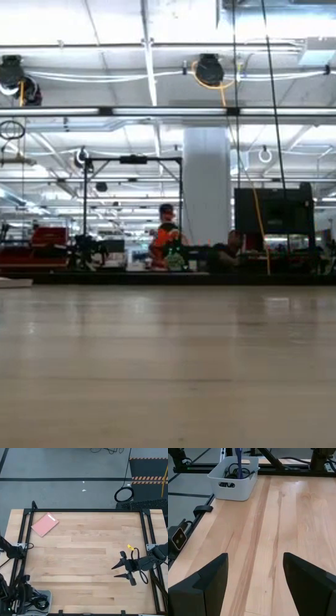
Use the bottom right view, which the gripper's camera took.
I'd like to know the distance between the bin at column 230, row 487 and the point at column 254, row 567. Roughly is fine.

~27 cm

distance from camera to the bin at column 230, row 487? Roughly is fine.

~47 cm

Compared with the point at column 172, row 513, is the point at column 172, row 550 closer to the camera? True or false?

True

